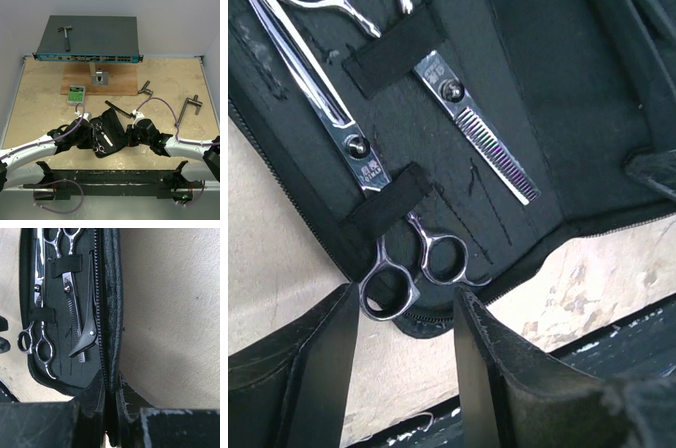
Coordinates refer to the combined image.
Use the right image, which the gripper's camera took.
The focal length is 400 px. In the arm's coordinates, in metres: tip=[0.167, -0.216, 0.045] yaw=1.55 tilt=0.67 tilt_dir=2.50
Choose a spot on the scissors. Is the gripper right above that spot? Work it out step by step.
Scissors: pixel (355, 144)
Where the gripper would land: (380, 266)
Error right in the image ≈ -0.009 m
Error up in the image ≈ 0.052 m
Image right, in the arm's axes = (cos(yaw), sin(yaw)) = (cos(1.55), sin(1.55)) = (0.021, 1.000)
Image up, in the arm's axes = (-sin(yaw), cos(yaw)) = (-1.000, 0.021)
Move = error right × image right + error up × image up = -0.009 × (0.021, 1.000) + 0.052 × (-1.000, 0.021) = (-0.052, -0.008) m
New position = tip + move = (0.167, -0.216) + (-0.052, -0.008) = (0.115, -0.224) m
Length of the move = √((-0.052)² + (-0.008)²) = 0.053 m
Lined up (within 0.02 m)? 0.053 ≥ 0.02, so no
